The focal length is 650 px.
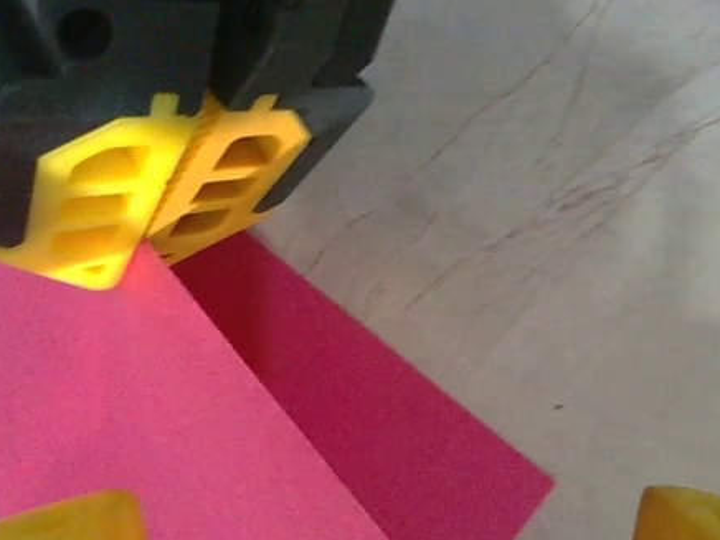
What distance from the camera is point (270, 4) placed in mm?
79

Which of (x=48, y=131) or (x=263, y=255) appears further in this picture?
(x=263, y=255)

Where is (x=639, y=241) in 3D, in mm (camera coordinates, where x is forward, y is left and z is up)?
(123, -54, 5)

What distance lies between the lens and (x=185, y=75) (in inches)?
3.23

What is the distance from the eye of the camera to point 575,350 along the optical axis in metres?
0.12

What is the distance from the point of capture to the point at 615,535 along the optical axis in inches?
4.48

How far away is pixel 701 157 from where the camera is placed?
122 mm

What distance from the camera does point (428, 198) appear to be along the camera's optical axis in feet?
0.47

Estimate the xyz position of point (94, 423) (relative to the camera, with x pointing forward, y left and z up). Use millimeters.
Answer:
(140, 57, -33)

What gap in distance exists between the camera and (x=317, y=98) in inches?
3.85

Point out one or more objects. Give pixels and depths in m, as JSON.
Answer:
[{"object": "sheet", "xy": [113, 428], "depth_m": 0.137}]

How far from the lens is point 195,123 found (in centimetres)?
9.0

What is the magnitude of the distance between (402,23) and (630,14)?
0.169ft

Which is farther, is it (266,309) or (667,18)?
(266,309)

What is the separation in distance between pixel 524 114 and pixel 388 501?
8.6cm

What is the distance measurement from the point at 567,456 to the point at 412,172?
0.07 m

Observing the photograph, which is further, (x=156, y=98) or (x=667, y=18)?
(x=667, y=18)

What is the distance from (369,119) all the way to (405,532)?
0.09 metres
